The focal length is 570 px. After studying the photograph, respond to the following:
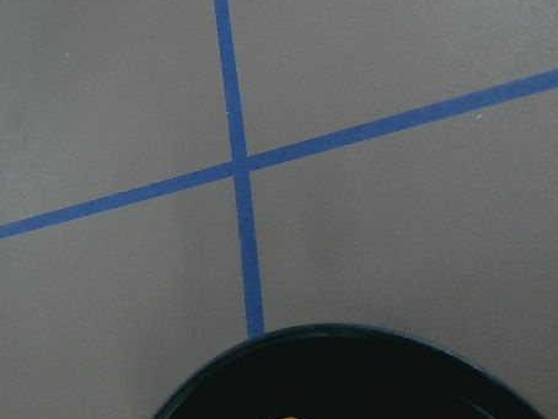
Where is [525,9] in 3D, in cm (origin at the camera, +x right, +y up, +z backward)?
(13.1, 10.7, -31.1)

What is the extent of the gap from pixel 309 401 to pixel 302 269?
76 millimetres

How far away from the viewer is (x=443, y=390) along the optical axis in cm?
23.8

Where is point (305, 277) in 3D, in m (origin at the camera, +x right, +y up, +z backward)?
(0.014, -0.036, -0.306)

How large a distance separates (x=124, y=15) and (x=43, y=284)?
20.7cm

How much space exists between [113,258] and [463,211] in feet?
0.682

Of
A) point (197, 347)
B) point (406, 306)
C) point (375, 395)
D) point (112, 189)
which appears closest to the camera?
point (375, 395)

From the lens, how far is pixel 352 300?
29.4 centimetres

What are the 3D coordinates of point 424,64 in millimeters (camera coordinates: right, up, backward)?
(81, 81, -321)

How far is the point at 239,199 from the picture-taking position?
33.5cm

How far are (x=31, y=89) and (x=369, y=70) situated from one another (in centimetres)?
26.4

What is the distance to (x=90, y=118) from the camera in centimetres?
39.7

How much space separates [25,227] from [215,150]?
15.1 cm

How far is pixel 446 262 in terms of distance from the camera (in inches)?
11.20

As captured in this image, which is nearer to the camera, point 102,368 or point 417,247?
point 417,247

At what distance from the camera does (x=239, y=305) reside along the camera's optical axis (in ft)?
1.029

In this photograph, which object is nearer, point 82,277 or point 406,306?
point 406,306

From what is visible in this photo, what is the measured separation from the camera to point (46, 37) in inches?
17.38

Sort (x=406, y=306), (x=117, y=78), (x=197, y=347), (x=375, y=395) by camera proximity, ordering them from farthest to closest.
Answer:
(x=117, y=78) → (x=197, y=347) → (x=406, y=306) → (x=375, y=395)

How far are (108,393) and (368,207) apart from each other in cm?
18.3

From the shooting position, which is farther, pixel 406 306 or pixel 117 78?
pixel 117 78

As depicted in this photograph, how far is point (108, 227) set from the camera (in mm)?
361

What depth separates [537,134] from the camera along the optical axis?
289 mm
